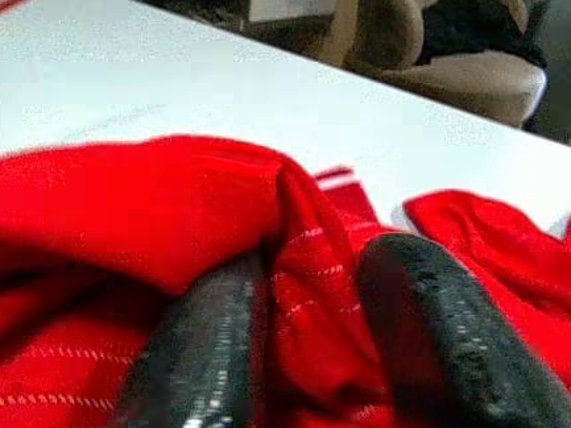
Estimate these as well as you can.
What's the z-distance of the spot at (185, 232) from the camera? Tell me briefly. The spot at (185, 232) appears at a camera distance of 8.0 cm.
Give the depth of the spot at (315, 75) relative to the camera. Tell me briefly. The z-distance from the camera to the spot at (315, 75) is 60.0 cm.
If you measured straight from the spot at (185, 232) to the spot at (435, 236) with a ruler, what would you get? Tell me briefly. The distance separating the spot at (185, 232) and the spot at (435, 236) is roughly 27.8 cm.
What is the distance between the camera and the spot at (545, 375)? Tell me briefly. The spot at (545, 375) appears at a camera distance of 6.2 cm.
